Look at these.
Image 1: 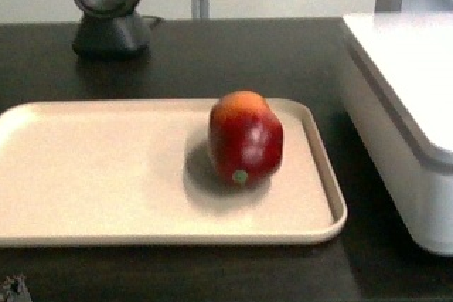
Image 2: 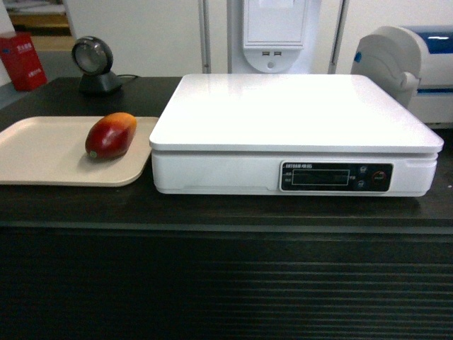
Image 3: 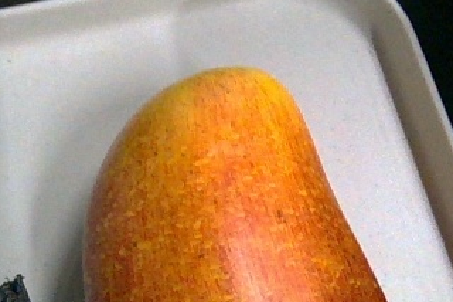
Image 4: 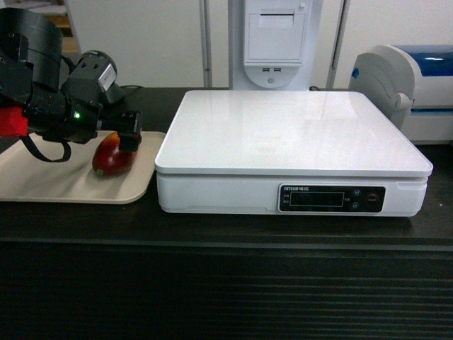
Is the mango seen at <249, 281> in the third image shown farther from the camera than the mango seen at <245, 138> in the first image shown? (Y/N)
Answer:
N
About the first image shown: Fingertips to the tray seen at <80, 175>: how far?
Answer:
15.7 inches
